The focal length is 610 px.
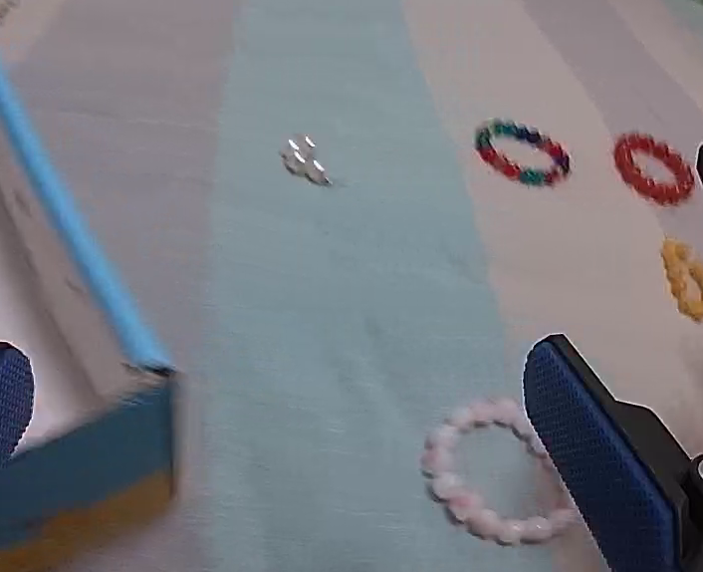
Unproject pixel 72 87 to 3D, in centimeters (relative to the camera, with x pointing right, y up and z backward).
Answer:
(-18.0, 12.5, -35.1)

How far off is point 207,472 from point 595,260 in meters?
0.25

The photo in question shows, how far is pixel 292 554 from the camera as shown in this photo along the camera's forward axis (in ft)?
0.72

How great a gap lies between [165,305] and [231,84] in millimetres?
184

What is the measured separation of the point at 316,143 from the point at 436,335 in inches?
5.68

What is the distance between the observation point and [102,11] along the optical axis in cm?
42.1

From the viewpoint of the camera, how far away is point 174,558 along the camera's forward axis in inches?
8.18

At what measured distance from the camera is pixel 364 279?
0.30 metres

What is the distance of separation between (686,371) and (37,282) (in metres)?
0.34

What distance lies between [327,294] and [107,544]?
0.502 ft

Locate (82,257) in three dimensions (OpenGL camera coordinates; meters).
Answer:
(-0.067, 0.006, -0.143)

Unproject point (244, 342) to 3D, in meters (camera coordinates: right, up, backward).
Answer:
(-0.047, -0.026, -0.270)

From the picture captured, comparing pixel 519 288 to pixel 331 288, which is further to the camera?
pixel 519 288

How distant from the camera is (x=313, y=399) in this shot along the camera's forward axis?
261 mm

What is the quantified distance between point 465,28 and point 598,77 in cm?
13.4

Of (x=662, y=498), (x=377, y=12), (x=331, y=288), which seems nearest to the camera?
(x=662, y=498)

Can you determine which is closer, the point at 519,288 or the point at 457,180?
the point at 519,288

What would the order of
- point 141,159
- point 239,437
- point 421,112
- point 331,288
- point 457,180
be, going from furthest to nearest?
point 421,112 > point 457,180 > point 141,159 > point 331,288 > point 239,437

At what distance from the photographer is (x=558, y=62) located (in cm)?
51.1

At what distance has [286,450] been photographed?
0.803 ft

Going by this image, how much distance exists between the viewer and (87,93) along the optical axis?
0.35 m

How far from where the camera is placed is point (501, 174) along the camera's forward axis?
0.38 meters

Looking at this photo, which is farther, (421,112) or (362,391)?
(421,112)
